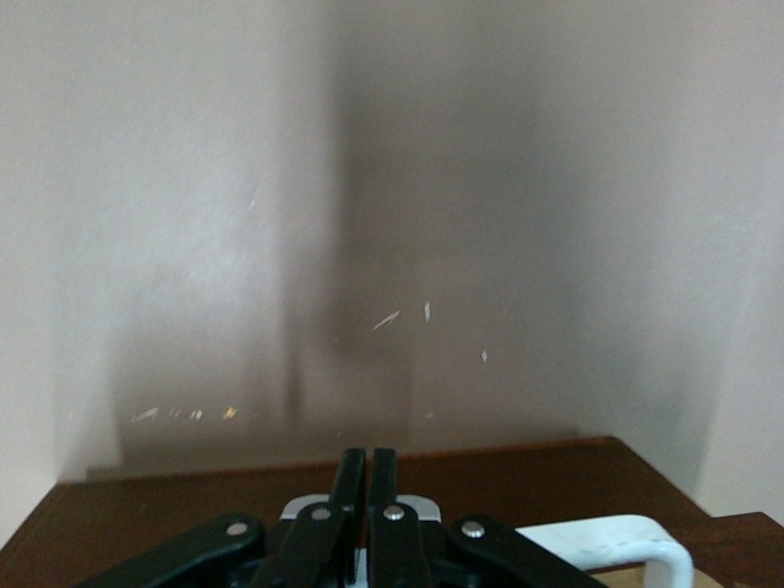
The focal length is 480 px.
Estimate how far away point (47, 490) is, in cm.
26.3
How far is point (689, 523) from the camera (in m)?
0.226
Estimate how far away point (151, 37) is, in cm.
21.9
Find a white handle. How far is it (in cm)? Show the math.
Position in the image: (613, 542)
Opposite edges: (548, 524), (694, 566)
Apparent size = sqrt((694 - 548)**2 + (566 - 524)**2) = 152 px
Real size ~ 5.5 cm
Depth = focal length * real size / apparent size = 480 * 5.5 / 152 = 17.4 cm
